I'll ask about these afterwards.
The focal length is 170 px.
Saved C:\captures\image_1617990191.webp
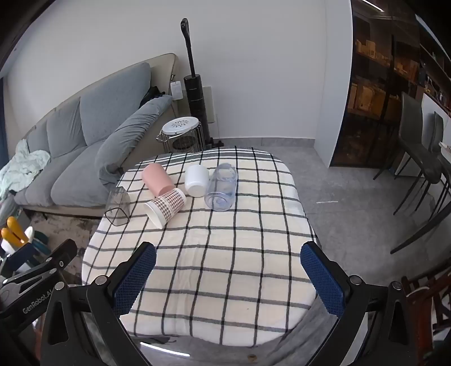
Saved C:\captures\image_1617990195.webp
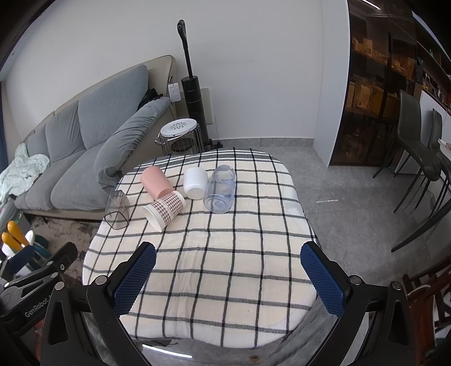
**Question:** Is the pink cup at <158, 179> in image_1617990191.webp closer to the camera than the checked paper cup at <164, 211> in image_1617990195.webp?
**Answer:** nope

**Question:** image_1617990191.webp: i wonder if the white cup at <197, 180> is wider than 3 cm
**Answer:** yep

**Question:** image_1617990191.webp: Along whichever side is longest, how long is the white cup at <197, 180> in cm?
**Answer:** 8.9

